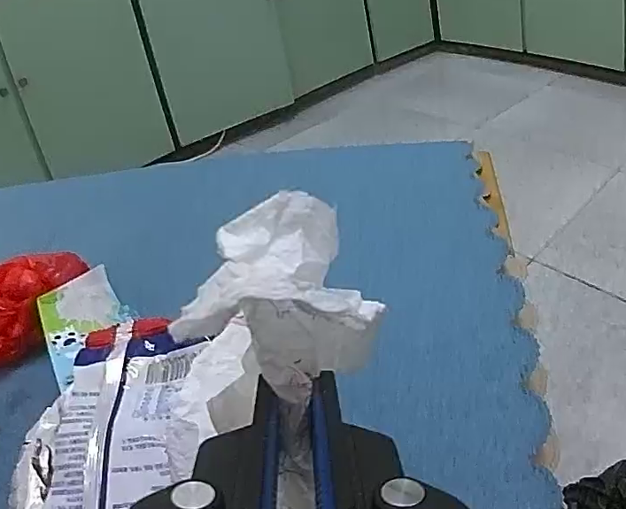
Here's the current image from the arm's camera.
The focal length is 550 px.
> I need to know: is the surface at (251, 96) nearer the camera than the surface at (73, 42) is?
No
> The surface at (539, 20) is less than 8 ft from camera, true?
Yes
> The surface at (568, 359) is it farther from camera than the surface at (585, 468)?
Yes
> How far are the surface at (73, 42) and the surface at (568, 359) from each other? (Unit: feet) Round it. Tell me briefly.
5 ft or so.
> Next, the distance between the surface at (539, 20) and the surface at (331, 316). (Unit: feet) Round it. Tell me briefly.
~7 ft
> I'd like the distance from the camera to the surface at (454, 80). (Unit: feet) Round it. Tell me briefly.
7 ft or so.
